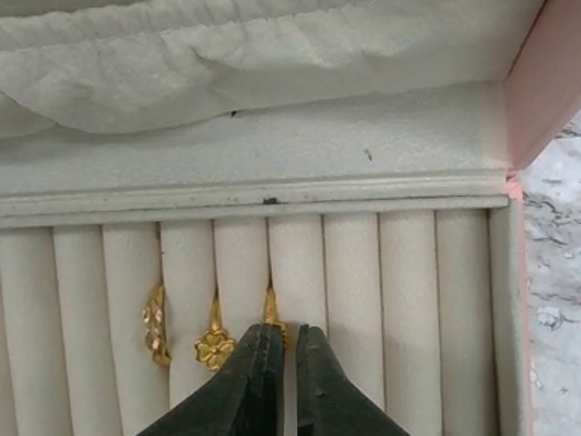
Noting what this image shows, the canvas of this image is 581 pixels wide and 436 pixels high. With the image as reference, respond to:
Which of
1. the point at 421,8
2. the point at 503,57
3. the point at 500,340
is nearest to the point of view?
the point at 421,8

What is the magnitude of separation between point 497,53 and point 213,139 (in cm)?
6.0

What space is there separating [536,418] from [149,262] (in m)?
0.14

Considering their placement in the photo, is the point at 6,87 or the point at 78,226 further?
the point at 78,226

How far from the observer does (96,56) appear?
4.11 inches

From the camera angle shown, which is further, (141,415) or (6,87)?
(141,415)

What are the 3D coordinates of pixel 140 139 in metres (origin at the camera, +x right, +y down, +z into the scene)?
(-0.032, -0.017, 0.143)

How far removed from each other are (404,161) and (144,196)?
0.187ft

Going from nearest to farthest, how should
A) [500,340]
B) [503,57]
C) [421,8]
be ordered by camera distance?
[421,8]
[503,57]
[500,340]

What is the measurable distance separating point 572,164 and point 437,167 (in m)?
0.10

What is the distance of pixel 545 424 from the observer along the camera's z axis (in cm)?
21.5

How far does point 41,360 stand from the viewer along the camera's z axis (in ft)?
0.53

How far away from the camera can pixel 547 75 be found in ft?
0.35

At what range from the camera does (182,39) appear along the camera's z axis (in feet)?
0.33

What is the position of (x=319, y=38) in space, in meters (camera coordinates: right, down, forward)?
(0.004, -0.027, 0.100)

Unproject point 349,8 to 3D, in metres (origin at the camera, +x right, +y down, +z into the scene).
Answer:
(0.009, -0.030, 0.095)

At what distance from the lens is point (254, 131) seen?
0.14 meters

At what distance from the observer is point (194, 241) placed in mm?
157

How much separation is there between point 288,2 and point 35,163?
0.08 metres

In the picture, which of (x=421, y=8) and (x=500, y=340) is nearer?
(x=421, y=8)

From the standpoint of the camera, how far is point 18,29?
0.10m

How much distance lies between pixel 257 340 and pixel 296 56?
0.185ft

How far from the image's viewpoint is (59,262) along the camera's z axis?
16.1cm
